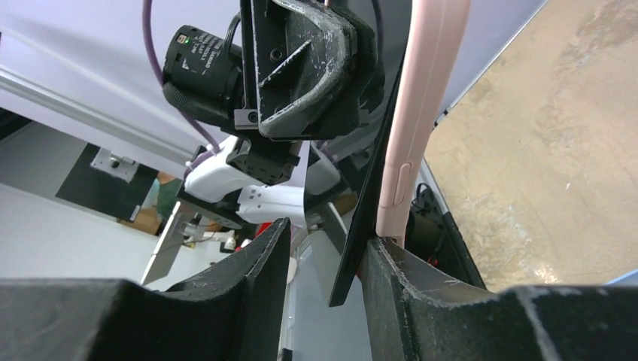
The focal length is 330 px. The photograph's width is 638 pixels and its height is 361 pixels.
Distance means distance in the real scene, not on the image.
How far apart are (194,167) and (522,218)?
0.437 metres

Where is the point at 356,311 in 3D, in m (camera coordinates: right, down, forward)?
(0.058, 0.235, 0.605)

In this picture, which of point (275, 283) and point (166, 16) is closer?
point (275, 283)

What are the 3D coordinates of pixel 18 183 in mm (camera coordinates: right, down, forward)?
(-2434, -15, 2560)

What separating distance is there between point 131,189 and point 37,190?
227.2 centimetres

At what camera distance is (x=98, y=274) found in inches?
93.91

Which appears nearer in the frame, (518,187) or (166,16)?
(518,187)

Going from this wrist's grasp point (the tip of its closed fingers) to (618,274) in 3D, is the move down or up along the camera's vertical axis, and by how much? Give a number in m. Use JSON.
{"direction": "down", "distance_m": 0.054}

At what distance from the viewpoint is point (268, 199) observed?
495 millimetres

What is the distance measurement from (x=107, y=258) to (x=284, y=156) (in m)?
2.812

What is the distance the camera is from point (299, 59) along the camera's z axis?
13.2 centimetres

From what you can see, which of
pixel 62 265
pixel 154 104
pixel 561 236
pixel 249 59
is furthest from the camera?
pixel 62 265

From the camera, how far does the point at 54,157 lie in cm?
287.6

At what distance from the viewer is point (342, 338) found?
1.994ft

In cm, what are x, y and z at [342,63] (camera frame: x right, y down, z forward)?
(0.5, -3.5, 9.5)

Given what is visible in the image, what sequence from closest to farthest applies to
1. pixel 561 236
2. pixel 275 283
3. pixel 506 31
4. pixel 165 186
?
pixel 275 283 → pixel 561 236 → pixel 506 31 → pixel 165 186

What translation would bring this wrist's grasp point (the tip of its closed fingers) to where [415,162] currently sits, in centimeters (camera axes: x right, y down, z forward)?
(2.7, -3.2, -5.8)

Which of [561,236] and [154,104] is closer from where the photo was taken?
[561,236]

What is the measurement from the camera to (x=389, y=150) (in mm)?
88

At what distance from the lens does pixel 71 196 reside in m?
0.980

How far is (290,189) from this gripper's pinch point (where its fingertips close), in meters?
0.351

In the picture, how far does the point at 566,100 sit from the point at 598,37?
86 millimetres

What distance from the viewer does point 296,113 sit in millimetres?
135

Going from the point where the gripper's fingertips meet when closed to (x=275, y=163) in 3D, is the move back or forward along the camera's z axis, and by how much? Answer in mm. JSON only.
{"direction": "forward", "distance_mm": 154}

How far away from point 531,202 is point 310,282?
57.2 centimetres

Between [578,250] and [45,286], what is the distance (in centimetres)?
41.0

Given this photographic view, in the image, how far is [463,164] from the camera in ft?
1.719
